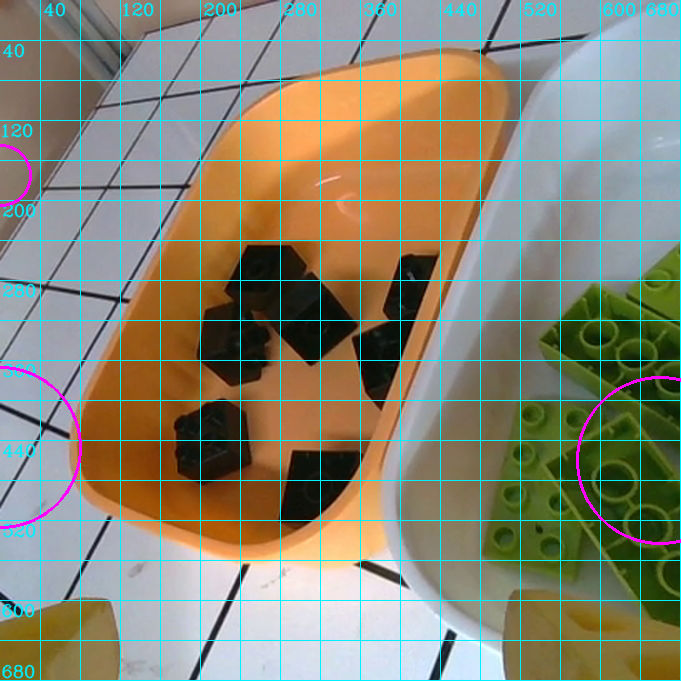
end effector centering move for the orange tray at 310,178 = Right by 0.007 meters, up by 0.019 meters
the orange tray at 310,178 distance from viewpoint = 0.376 meters
